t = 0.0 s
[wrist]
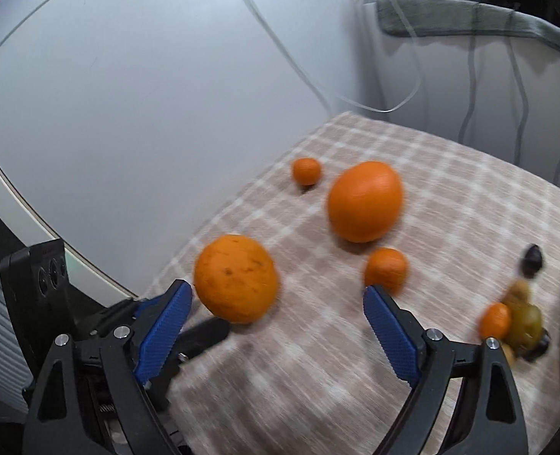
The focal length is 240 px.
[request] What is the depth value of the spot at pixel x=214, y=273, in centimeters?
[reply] 15.9
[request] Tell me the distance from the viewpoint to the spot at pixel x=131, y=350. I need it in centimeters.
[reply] 6.2
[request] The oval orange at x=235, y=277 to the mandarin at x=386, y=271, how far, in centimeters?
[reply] 10.5
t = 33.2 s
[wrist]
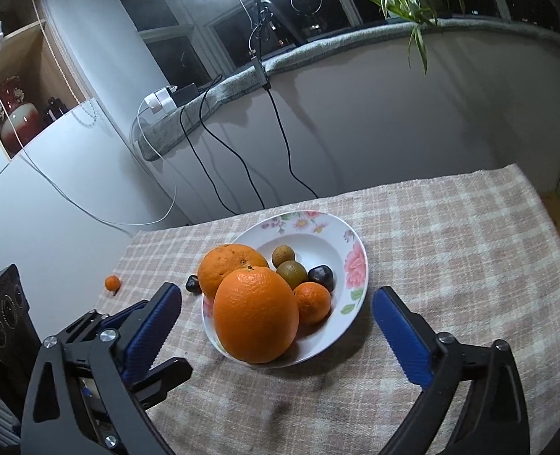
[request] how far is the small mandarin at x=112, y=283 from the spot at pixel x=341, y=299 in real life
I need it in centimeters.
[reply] 46.0
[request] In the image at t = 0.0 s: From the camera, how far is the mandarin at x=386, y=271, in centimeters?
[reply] 14.9
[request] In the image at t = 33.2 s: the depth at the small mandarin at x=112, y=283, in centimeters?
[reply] 39.7
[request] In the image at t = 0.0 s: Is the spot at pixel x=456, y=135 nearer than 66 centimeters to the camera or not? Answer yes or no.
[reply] Yes.
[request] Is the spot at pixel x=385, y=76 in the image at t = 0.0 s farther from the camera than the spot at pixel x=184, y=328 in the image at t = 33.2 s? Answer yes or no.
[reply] Yes.
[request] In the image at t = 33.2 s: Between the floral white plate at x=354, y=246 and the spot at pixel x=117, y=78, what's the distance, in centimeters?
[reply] 79.0
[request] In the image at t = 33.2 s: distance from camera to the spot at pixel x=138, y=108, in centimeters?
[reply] 56.9
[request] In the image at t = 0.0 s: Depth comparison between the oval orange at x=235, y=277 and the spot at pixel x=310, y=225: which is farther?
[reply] spot at pixel x=310, y=225
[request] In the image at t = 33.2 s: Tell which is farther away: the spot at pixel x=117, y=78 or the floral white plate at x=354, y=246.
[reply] spot at pixel x=117, y=78
